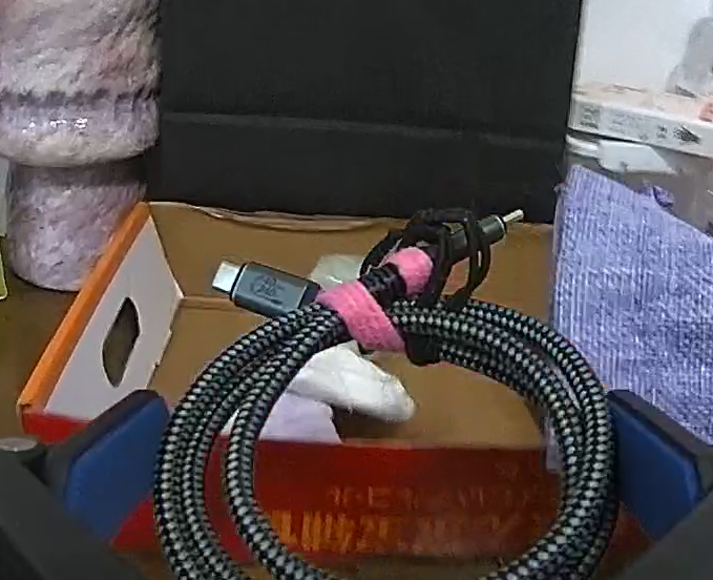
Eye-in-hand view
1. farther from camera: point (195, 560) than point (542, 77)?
No
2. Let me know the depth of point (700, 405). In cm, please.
16.7cm
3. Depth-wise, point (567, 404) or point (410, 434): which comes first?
Point (567, 404)
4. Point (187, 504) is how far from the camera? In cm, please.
13.0cm
